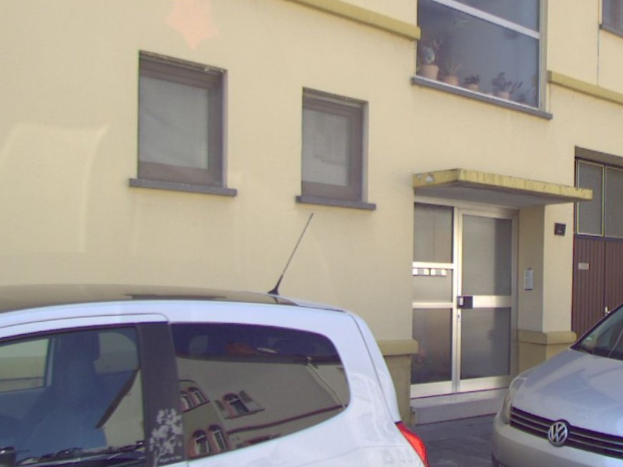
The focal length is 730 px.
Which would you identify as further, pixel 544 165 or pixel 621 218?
pixel 621 218

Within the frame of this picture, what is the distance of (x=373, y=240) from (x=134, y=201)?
2403 mm

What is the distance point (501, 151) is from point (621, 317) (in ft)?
11.0

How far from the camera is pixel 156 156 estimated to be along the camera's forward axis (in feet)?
20.1

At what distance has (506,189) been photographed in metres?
7.76

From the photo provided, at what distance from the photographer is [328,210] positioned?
6.96 m

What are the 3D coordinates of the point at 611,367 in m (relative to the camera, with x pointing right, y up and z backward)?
(1.91, -0.81, -4.44)

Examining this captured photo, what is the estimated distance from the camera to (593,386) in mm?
4229

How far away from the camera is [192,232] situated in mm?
6218

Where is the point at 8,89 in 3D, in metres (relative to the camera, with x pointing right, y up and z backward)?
(-2.09, 0.95, -5.51)

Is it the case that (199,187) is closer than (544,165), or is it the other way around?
(199,187)

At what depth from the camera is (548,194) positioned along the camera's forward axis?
8137 mm

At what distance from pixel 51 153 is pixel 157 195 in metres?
0.83

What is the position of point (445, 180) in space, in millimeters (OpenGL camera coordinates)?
(1344, 508, -7253)

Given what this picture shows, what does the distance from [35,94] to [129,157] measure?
0.76 m

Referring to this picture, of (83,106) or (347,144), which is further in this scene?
(347,144)

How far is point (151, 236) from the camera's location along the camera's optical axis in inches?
237

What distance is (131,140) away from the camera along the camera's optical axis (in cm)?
596

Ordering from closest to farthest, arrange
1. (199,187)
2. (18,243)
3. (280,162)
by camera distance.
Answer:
(18,243) < (199,187) < (280,162)

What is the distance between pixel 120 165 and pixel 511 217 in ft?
16.9

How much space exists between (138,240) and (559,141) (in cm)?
549

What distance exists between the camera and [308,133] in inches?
274

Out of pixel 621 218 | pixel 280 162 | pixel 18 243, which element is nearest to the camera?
pixel 18 243
